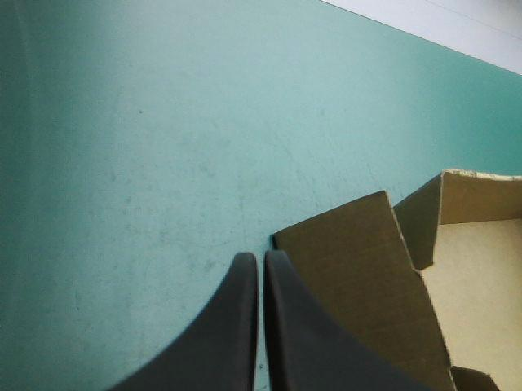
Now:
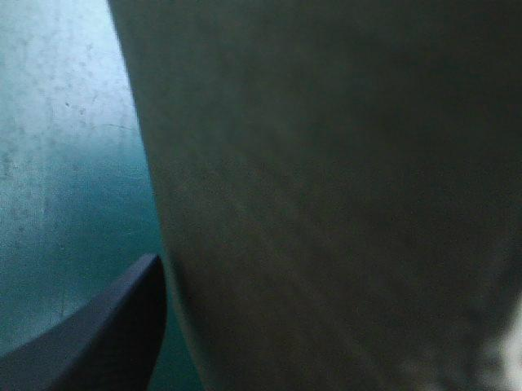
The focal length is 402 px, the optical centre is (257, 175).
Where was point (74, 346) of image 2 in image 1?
on the gripper
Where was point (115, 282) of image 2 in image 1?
on the gripper
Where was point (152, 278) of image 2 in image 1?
on the gripper
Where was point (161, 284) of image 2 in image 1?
on the gripper
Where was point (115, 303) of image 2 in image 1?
on the gripper
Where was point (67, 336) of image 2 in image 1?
on the gripper
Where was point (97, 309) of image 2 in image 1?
on the gripper
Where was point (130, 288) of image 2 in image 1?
on the gripper
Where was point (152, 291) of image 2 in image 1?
on the gripper
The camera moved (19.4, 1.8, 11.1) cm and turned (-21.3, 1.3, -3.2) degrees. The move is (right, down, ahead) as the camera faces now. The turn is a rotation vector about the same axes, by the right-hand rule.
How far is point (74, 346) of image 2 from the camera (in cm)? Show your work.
In image 1: it moves with the camera, so can't triangulate
Depth by eye ≈ 7.2 cm
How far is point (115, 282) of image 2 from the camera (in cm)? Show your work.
In image 1: it moves with the camera, so can't triangulate
Depth by eye ≈ 9.6 cm
